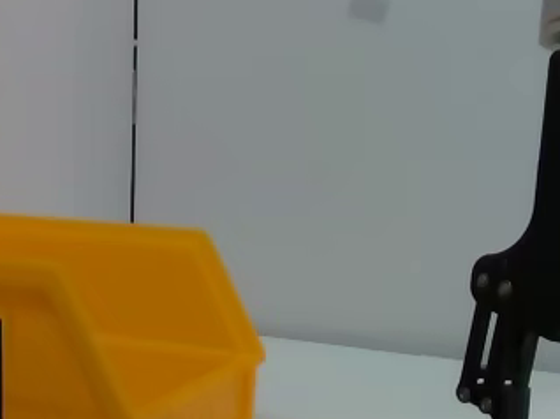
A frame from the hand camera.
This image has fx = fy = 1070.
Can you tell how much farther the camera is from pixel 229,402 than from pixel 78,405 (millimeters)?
Approximately 84 millimetres
